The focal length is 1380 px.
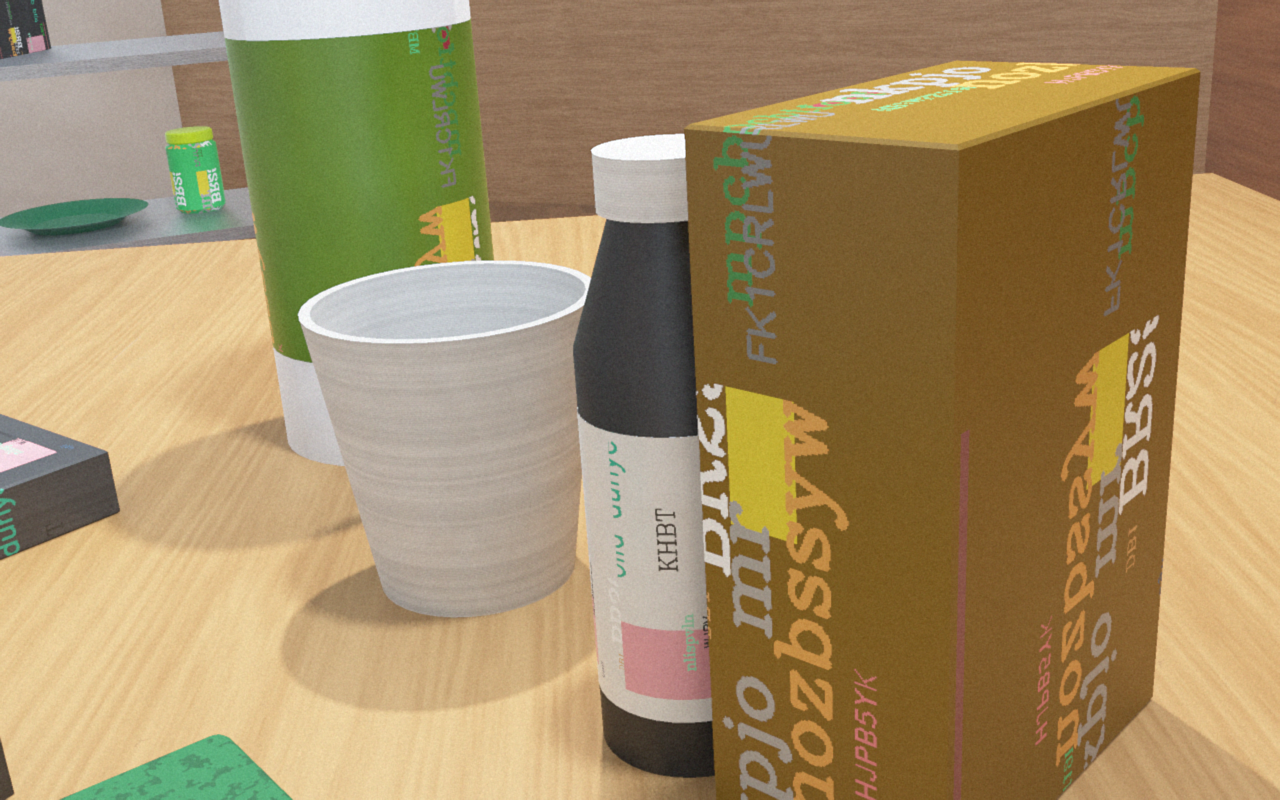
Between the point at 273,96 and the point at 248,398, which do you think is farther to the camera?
the point at 248,398

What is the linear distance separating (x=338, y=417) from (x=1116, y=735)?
219 mm

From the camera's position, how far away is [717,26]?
12.114 ft

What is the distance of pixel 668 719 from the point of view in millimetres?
316

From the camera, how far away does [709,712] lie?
315mm

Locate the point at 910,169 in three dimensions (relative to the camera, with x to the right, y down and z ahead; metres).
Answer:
(0.045, -0.038, 0.228)

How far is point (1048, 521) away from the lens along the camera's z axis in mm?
273

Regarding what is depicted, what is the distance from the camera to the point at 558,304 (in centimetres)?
42.4

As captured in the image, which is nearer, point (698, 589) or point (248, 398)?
point (698, 589)

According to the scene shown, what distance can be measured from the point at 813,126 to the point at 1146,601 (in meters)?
0.151

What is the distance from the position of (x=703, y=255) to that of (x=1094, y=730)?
0.479 feet

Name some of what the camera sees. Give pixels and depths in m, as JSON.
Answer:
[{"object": "box", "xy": [937, 423], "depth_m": 0.239}]

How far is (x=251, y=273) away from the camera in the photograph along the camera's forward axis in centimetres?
81.1

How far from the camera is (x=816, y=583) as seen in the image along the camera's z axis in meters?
0.269

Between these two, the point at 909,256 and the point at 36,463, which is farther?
the point at 36,463

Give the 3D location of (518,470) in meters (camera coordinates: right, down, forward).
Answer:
(-0.034, 0.020, 0.383)

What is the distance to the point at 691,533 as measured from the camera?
0.300 metres

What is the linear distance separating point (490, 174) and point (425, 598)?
150.38 inches
